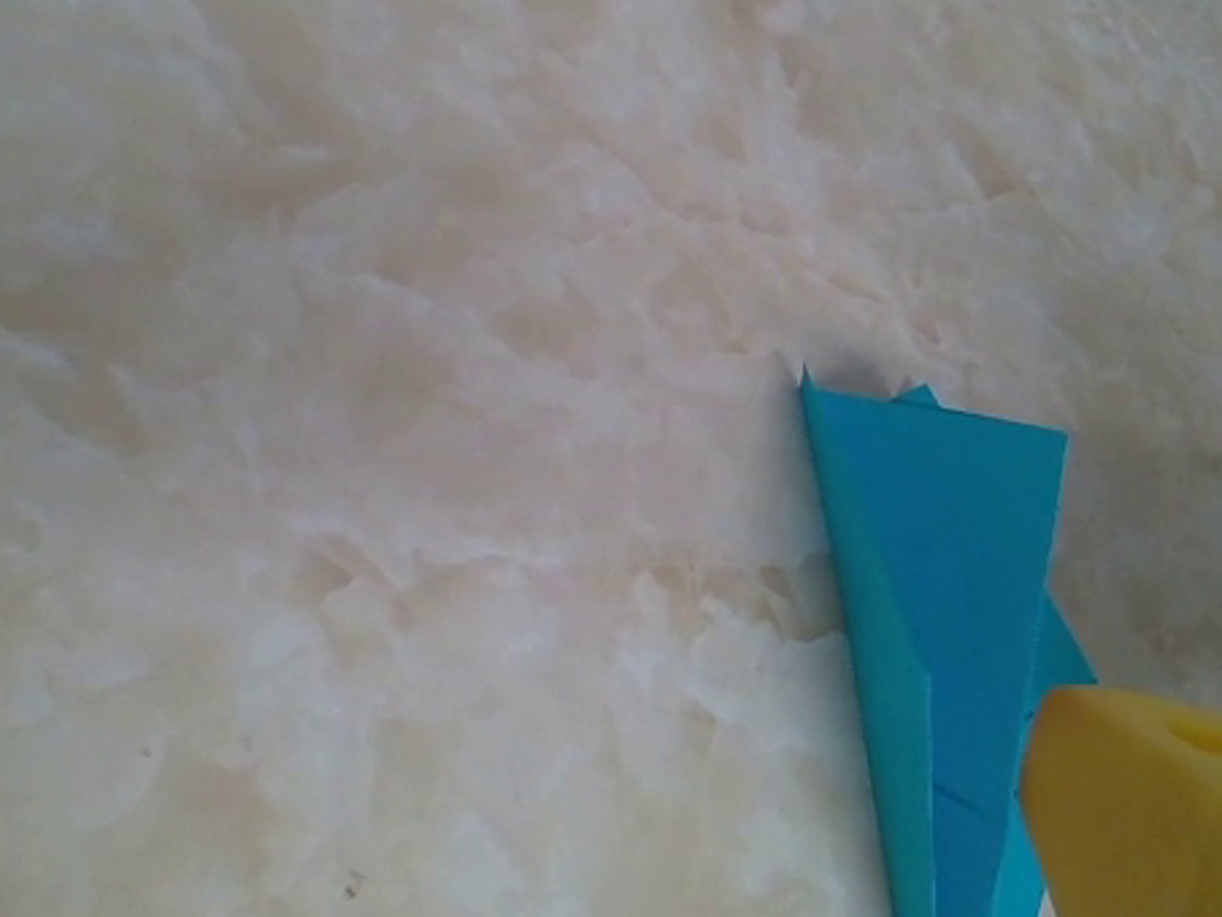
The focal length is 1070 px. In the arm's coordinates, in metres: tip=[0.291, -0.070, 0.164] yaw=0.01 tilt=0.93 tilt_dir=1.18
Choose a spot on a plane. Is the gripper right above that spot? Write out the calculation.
Plane: pixel (944, 580)
Where the gripper would land: (147, 749)
Offset right in the picture: about 0.195 m
Offset up in the picture: about 0.045 m
Picture right, in the arm's axes = (cos(yaw), sin(yaw)) = (cos(0.01), sin(0.01)) = (1.000, 0.010)
Picture up, in the arm's axes = (-sin(yaw), cos(yaw)) = (-0.010, 1.000)
Move = offset right * picture right + offset up * picture up = 0.195 * (1.000, 0.010) + 0.045 * (-0.010, 1.000) = (0.195, 0.047) m
Goal = tip + move = (0.291, -0.070) + (0.195, 0.047) = (0.486, -0.023) m
Length of the move = sqrt(0.195^2 + 0.047^2) = 0.201 m
Lined up (within 0.02 m)? 0.201 >= 0.02, so no
